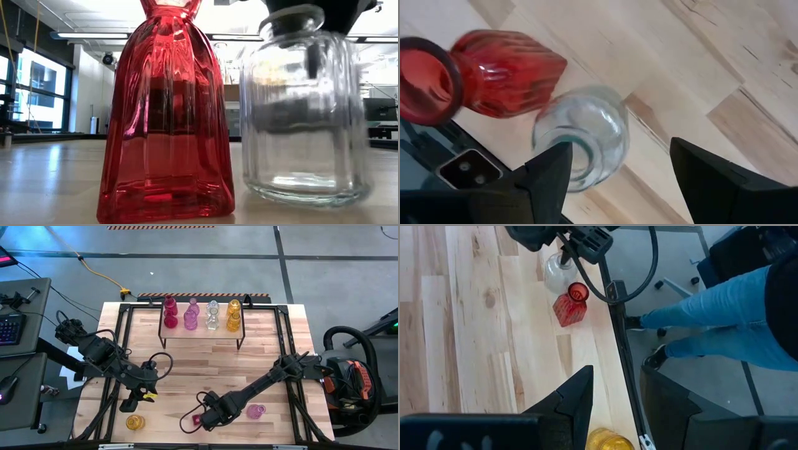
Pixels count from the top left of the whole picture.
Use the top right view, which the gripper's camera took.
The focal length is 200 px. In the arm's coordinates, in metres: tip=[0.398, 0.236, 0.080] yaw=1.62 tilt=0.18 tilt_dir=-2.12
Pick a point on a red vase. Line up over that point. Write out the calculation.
Red vase: at (493, 72)
Going straight down, the gripper lands at: (623, 140)
Error right in the image ≈ -0.070 m
Error up in the image ≈ 0.038 m
Image right, in the arm's axes = (cos(yaw), sin(yaw)) = (cos(1.62), sin(1.62)) = (-0.049, 0.999)
Image up, in the arm's axes = (-sin(yaw), cos(yaw)) = (-0.999, -0.049)
Move = error right × image right + error up × image up = -0.070 × (-0.049, 0.999) + 0.038 × (-0.999, -0.049) = (-0.035, -0.072) m
Target = tip + move = (0.398, 0.236) + (-0.035, -0.072) = (0.363, 0.164) m
Distance to move = √((-0.035)² + (-0.072)²) = 0.080 m
Lined up before moving (within 0.02 m)? 0.080 ≥ 0.02, so no
